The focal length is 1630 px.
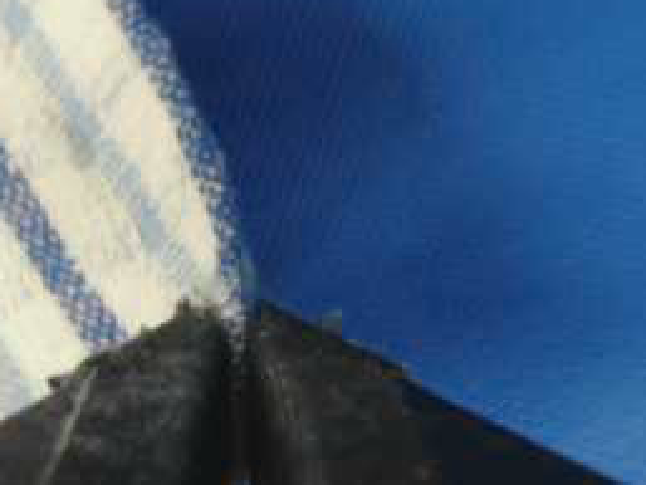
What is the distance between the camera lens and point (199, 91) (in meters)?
0.200

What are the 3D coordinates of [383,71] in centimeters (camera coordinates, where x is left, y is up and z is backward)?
(-0.7, 2.1, -19.9)

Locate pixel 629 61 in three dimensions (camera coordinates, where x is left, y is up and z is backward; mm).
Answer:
(-37, 22, -200)

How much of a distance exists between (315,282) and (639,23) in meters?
0.050

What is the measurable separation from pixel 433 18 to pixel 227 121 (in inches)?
1.10

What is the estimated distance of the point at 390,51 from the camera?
0.199m

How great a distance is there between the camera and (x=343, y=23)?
0.199 meters

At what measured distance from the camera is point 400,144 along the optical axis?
199mm

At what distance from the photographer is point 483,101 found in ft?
0.655

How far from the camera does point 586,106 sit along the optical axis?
0.200m

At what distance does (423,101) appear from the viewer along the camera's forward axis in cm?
19.9

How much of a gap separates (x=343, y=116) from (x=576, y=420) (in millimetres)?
47

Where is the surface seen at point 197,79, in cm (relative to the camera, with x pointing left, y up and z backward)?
(1.5, 2.0, -20.0)

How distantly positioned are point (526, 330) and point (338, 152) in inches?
1.25

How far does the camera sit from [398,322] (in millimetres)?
200

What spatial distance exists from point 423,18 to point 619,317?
0.044 m

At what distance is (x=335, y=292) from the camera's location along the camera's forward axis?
20.0 centimetres

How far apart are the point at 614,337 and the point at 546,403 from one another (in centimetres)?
1.1
